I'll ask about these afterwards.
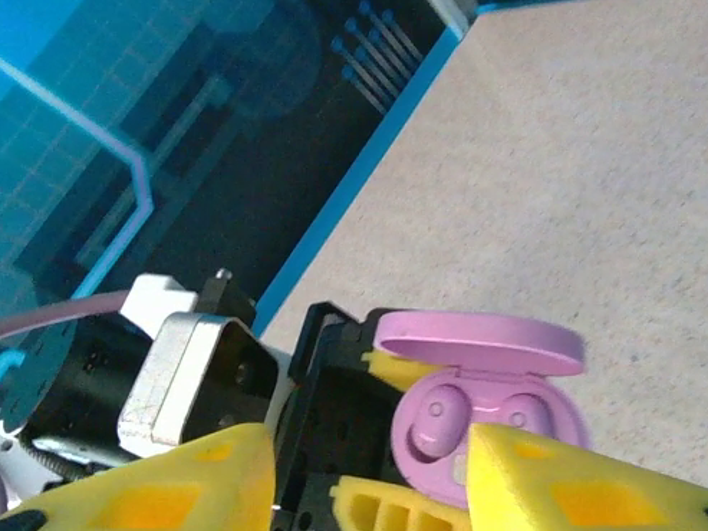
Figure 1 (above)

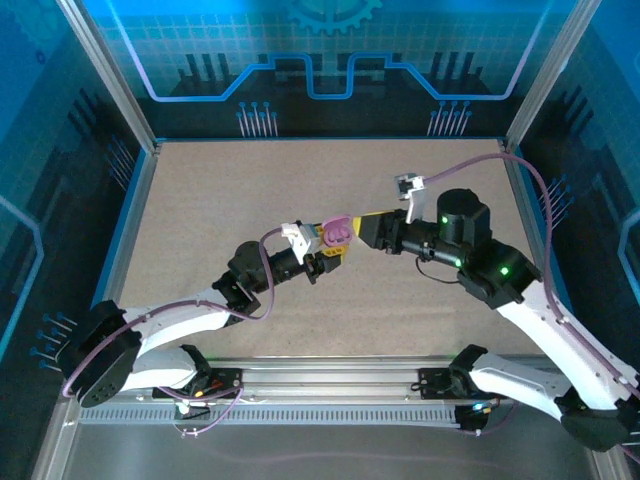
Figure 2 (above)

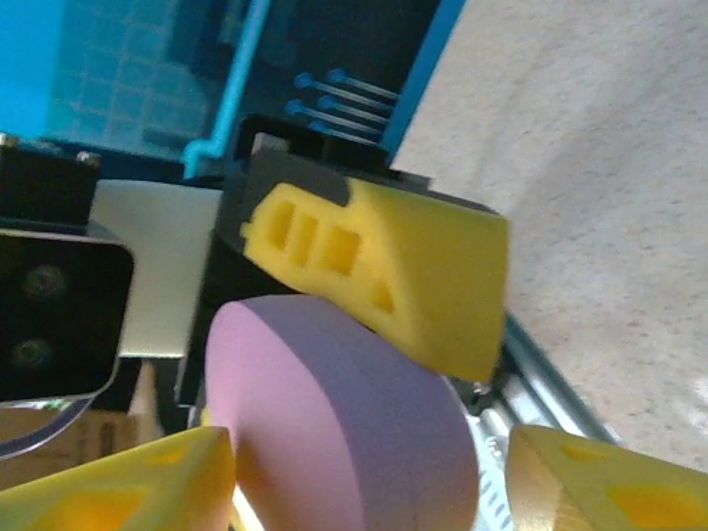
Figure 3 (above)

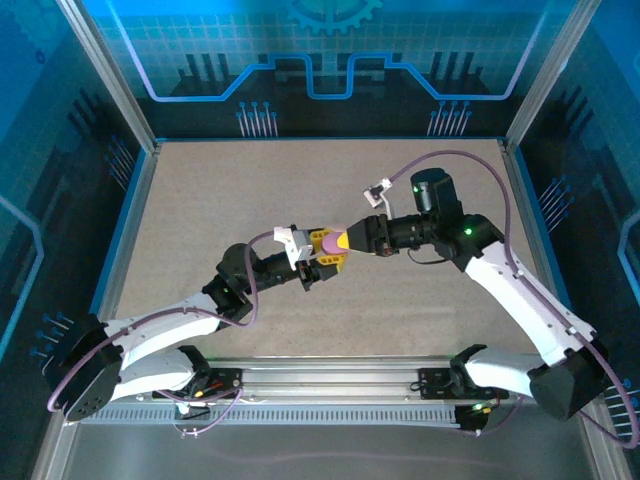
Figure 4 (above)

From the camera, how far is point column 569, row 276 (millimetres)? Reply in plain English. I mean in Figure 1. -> I'd estimate 511 millimetres.
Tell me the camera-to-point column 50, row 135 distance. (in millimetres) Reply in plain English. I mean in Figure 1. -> Approximately 651 millimetres.
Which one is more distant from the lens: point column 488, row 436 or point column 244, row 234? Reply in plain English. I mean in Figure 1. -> Point column 244, row 234 is more distant.
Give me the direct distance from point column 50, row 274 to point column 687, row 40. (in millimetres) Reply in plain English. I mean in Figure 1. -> The distance is about 765 millimetres.
